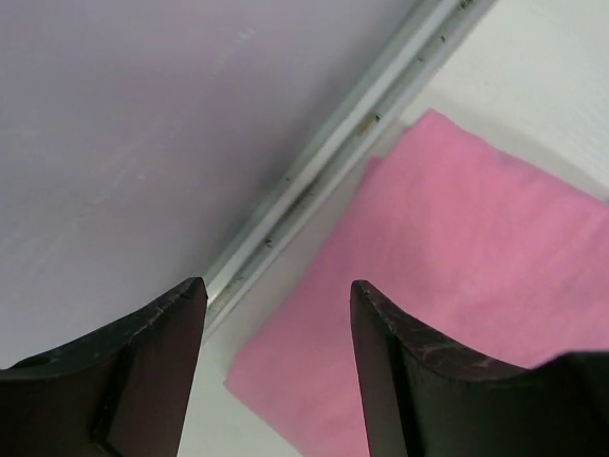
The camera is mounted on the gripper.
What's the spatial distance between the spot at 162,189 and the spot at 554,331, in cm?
~21.7 centimeters
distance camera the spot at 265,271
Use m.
~0.259 meters
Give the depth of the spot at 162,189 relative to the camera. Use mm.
~189 millimeters
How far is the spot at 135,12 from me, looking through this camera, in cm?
~12.0 centimeters
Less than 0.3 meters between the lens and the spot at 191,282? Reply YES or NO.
YES
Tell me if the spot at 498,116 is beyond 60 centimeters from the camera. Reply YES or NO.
NO
